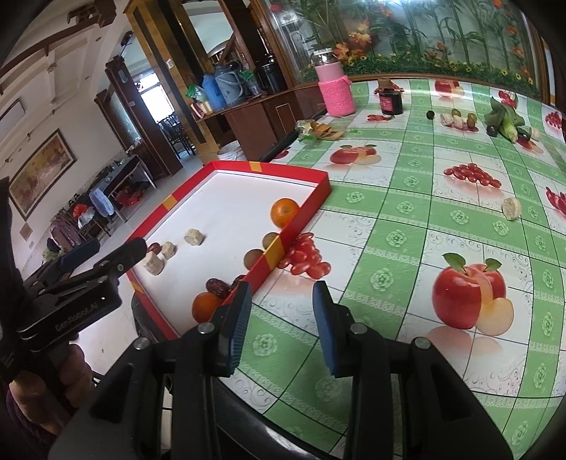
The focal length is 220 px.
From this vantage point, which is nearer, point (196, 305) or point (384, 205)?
point (196, 305)

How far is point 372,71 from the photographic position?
947mm

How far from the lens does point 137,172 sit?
3.193 metres

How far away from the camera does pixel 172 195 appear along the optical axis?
1.190 feet

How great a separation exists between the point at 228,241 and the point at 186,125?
89.48 inches

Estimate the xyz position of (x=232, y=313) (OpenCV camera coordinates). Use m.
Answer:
(-0.021, 0.036, 0.091)

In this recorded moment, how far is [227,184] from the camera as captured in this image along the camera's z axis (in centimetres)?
37.4

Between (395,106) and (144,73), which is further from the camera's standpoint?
(144,73)

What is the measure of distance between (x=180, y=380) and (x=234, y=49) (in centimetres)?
226.2

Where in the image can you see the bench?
(424,226)

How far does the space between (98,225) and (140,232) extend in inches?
147.95

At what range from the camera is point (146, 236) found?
0.338 m

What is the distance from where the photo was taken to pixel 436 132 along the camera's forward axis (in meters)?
0.304

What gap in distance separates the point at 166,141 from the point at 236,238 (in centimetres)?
377.1

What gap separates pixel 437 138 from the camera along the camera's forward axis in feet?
0.944

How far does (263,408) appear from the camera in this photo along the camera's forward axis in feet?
0.413

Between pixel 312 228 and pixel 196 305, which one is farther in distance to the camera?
pixel 312 228

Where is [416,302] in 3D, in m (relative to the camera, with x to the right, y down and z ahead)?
(0.111, 0.056, 0.145)
